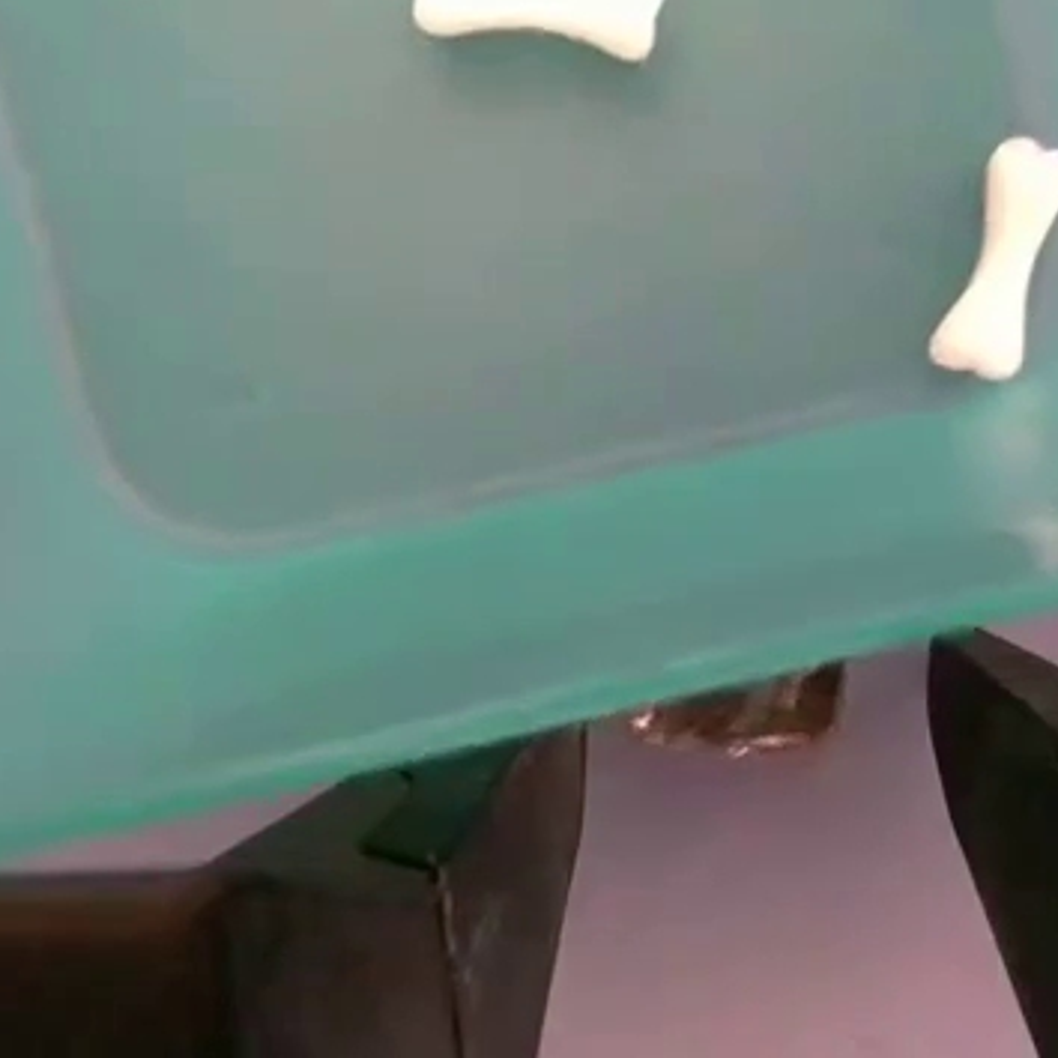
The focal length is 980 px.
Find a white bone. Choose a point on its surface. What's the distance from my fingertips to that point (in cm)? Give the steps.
Where the fingertips would meet: at (750, 687), depth ≈ 10.9 cm
White bone: at (1032, 177), depth ≈ 10.6 cm
Forward = object depth - fingertip depth = 10.6 - 10.9 = -0.3 cm
Right of the fingertips ≈ 3.0 cm
Down from the fingertips ≈ -5.6 cm
Total distance = √(forward² + right² + down²) = √((-0.3)² + 3.0² + (-5.6)²) = 6.4 cm
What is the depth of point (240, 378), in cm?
11.1
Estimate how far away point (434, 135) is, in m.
0.110
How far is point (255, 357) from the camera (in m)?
0.110
